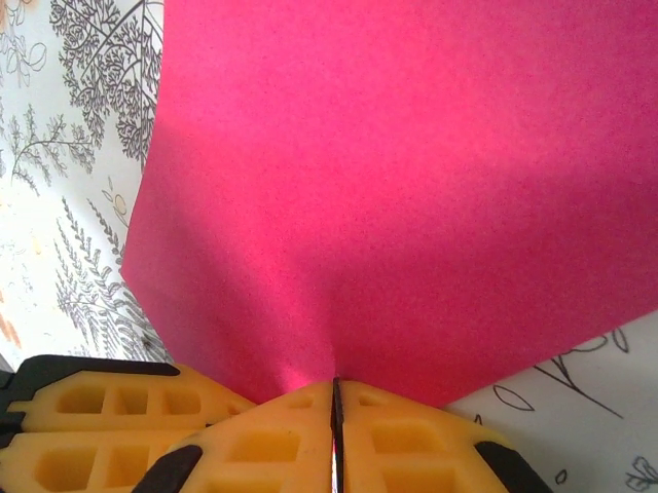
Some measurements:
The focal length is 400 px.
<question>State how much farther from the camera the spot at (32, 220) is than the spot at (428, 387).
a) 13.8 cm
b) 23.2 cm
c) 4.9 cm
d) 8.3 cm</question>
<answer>a</answer>
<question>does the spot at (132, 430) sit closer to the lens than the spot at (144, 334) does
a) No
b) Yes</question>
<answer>b</answer>
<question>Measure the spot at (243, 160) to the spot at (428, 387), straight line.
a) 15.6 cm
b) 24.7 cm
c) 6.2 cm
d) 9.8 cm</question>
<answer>c</answer>
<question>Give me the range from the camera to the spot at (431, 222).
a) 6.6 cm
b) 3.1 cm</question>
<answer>a</answer>
